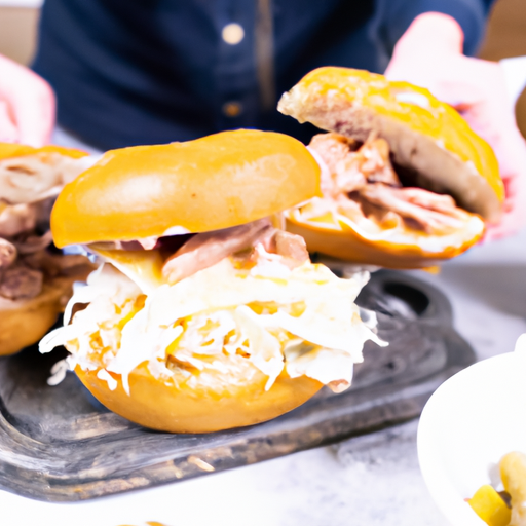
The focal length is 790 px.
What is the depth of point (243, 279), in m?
0.311
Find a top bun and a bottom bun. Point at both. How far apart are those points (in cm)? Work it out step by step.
Top bun: at (185, 187), depth ≈ 28.6 cm
Bottom bun: at (198, 400), depth ≈ 29.9 cm
Difference in the image plane ≈ 7.9 cm
Depth difference = 29.9 − 28.6 = 1.3 cm
Distance = √(difference in the image plane² + depth difference²) = √(7.9² + 1.3²) = 8.0 cm
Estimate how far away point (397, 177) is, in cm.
37.6
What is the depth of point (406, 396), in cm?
33.4
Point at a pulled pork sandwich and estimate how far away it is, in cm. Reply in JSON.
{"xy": [204, 285], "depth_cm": 30.8}
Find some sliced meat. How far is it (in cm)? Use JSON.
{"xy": [212, 249], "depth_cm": 31.2}
